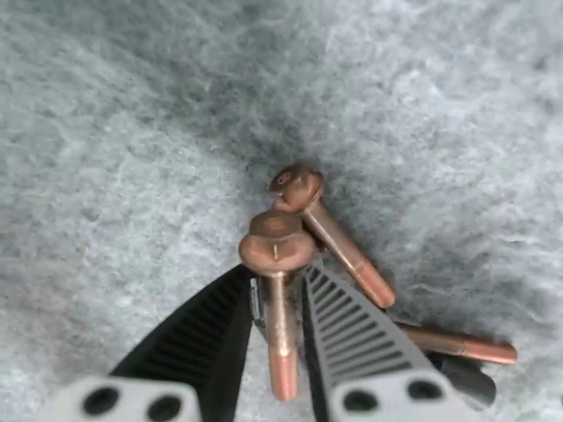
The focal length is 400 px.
[INFO] depth at the point at x=319, y=192 (m): 0.13
[INFO] relative depth the point at x=170, y=169 wrt the copper bolt seen at x=274, y=251 (m): 0.04
[INFO] depth of the point at x=117, y=77 (m): 0.13
